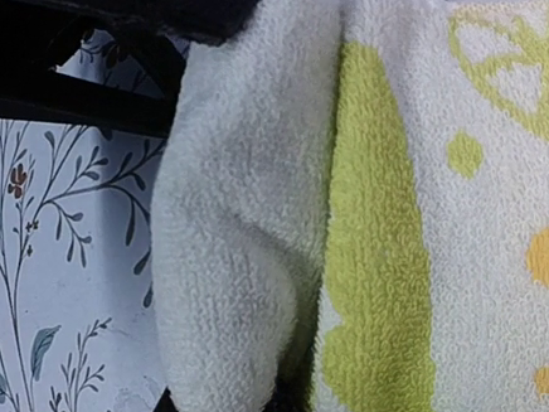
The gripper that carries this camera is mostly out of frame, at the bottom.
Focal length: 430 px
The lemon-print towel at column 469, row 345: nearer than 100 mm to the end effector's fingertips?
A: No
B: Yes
B
